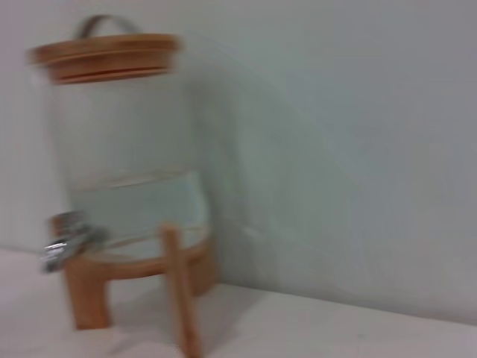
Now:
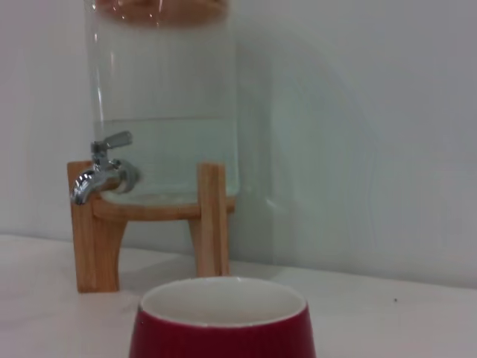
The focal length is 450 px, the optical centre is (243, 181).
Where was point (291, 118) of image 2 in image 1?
[260, 152]
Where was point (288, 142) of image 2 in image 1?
[260, 175]
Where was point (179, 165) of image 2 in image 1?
[143, 223]
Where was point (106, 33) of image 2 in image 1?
[65, 110]
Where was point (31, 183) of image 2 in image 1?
[43, 209]
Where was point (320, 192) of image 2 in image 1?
[292, 222]
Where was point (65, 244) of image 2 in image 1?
hidden
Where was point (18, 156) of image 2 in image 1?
[29, 185]
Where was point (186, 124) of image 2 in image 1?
[146, 186]
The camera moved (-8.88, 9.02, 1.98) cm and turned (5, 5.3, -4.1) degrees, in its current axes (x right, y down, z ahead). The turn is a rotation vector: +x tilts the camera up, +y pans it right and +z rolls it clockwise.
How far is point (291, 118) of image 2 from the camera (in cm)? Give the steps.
In image 1: (260, 152)
Lens distortion: small
With the camera's turn undone = (260, 152) rotated by (-5, -5.3, 4.1) degrees = (219, 191)
Parallax in y = 191 - 118 = 73 px
Pixels from centre = 191 - 181 = 10 px
Depth = (focal length × move down - pixels from centre × move ahead) / parallax = (450 × 9.02 - 10 × 1.98) / 73 = (4059 - 19.8) / 73 = 4039.2 / 73 = 55.3 cm
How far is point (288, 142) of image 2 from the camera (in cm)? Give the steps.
In image 1: (260, 175)
Lens distortion: small
With the camera's turn undone = (260, 175) rotated by (-5, -5.3, 4.1) degrees = (217, 214)
Parallax in y = 214 - 142 = 72 px
Pixels from centre = 214 - 181 = 33 px
Depth = (focal length × move down - pixels from centre × move ahead) / parallax = (450 × 9.02 - 33 × 1.98) / 72 = (4059 - 65.34) / 72 = 3993.66 / 72 = 55.5 cm
